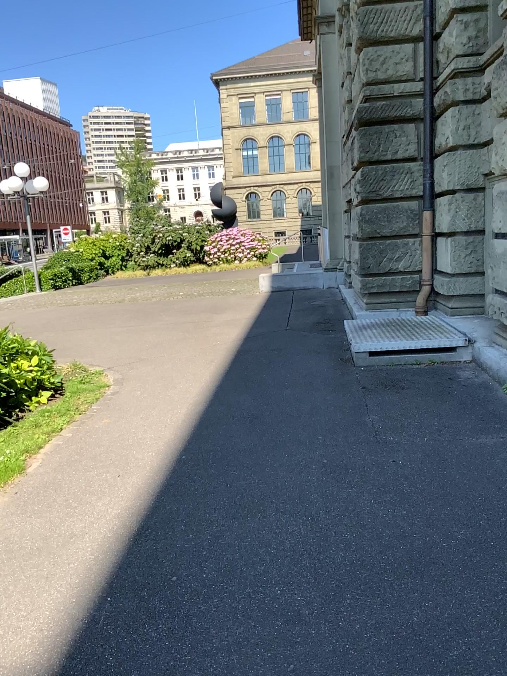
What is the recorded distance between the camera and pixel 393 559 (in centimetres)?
241

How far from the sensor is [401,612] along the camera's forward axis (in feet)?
6.86

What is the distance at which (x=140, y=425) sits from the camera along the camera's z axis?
4273 mm

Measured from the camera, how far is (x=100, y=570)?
250cm

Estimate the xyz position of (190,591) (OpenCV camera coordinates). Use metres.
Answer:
(-0.26, 1.07, 2.30)

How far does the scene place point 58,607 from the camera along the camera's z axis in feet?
7.43

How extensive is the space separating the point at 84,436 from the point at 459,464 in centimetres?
261

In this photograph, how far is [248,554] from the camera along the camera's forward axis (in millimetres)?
2527

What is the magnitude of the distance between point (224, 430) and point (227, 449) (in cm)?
33

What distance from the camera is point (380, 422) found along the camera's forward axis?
13.0 feet

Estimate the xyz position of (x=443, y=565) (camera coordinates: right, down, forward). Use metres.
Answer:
(0.80, 0.98, 2.35)

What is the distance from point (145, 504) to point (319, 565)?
3.62 feet

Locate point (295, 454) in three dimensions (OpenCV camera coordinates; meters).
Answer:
(0.28, 0.79, 3.57)

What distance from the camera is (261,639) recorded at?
2012mm

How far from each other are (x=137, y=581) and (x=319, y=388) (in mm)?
2718

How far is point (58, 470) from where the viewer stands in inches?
142

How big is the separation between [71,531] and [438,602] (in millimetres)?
1787
